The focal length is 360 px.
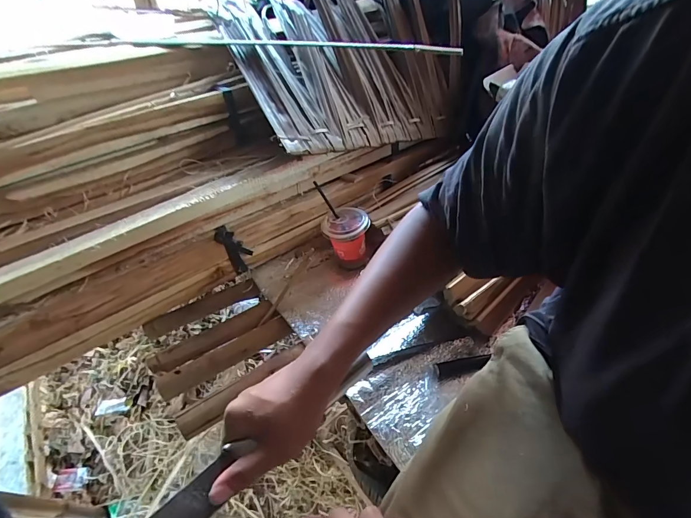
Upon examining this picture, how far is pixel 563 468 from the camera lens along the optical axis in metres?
0.29

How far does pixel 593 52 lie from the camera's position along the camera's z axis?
0.626 feet

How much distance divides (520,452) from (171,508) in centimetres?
29.6

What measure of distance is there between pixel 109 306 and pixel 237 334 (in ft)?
0.70

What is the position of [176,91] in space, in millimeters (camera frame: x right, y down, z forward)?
(-329, -326, 733)

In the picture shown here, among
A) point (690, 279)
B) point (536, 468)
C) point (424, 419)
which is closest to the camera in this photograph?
point (690, 279)

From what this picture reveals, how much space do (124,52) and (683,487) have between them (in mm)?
1133

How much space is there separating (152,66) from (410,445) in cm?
88.4

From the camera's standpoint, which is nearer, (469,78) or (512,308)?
(512,308)

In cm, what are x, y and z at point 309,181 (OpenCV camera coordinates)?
(-7.7, -16.7, 79.5)

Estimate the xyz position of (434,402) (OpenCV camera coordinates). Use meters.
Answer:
(0.137, 0.219, 0.544)

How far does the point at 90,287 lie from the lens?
61.2cm

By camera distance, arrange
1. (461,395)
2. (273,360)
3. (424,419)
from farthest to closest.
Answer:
(273,360) → (424,419) → (461,395)

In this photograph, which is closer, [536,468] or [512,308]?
[536,468]

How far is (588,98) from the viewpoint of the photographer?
0.642ft

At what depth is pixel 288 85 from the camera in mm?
749

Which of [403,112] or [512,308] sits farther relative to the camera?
[403,112]

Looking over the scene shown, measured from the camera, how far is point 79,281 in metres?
0.61

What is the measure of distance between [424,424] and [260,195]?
20.08 inches

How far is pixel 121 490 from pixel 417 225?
1.07m

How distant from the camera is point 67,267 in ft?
1.85

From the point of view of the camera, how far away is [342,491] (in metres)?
0.91

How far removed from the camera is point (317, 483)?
0.92 metres
